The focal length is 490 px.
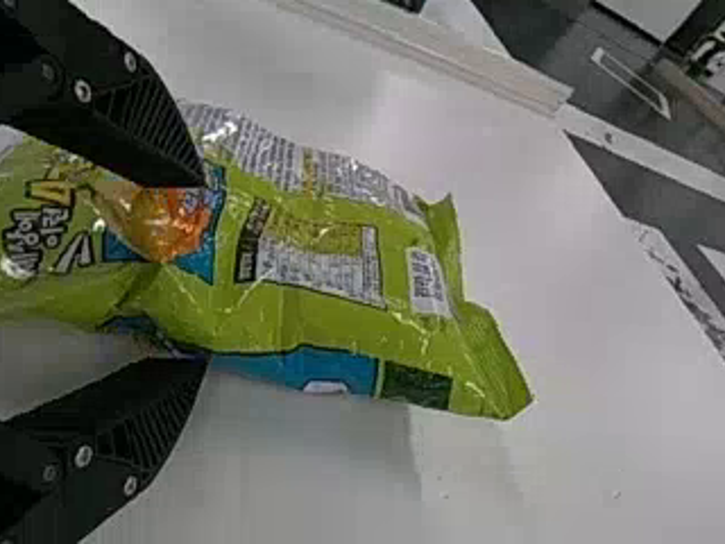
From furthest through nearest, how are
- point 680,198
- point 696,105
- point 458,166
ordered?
point 696,105, point 680,198, point 458,166

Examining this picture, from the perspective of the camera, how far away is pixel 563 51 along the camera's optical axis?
5.023m

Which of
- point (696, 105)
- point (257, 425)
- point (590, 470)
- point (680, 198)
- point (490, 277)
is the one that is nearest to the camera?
point (257, 425)

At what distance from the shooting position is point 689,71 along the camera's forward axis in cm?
736.7

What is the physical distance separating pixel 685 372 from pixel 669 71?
27.660 ft

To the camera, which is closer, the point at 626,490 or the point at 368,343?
the point at 368,343

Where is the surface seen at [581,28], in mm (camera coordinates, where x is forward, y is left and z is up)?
(6579, -2962, 3303)

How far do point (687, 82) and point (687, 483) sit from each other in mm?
8341

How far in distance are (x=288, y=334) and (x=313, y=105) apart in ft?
0.852

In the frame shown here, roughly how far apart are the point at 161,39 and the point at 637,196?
3.259 metres

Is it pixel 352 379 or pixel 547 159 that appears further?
pixel 547 159

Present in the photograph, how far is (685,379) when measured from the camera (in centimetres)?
37.2

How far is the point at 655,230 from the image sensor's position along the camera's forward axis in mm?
2764

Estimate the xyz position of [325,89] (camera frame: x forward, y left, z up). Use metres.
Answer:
(0.431, 0.033, 0.160)

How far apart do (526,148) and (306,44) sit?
262 mm

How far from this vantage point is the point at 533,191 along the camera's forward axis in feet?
1.572

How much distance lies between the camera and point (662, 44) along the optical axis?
871.9 centimetres

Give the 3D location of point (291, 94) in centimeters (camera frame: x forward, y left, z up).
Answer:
(40.0, 5.8, 14.5)

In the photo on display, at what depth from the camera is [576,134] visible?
3298 millimetres

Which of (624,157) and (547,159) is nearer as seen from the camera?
(547,159)

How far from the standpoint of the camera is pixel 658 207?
305.2 cm

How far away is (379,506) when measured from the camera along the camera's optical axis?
20.2 cm

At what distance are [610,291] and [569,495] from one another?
0.709ft
